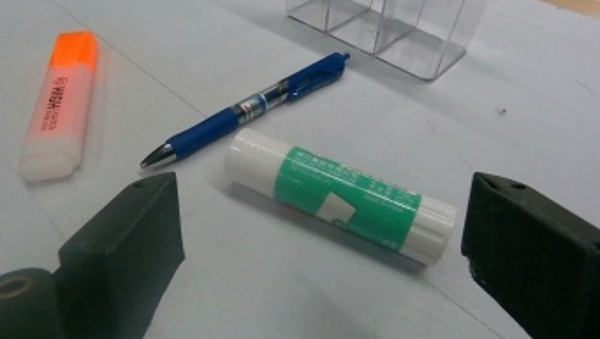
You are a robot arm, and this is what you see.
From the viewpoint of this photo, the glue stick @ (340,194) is 15.8cm away.
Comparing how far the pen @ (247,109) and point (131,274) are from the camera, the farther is the pen @ (247,109).
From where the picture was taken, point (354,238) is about 16.8cm away.
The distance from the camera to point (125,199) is 7.9cm.
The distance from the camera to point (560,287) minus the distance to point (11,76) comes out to -16.4cm.
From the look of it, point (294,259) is 16.0cm from the camera.
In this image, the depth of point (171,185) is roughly 8.9cm.
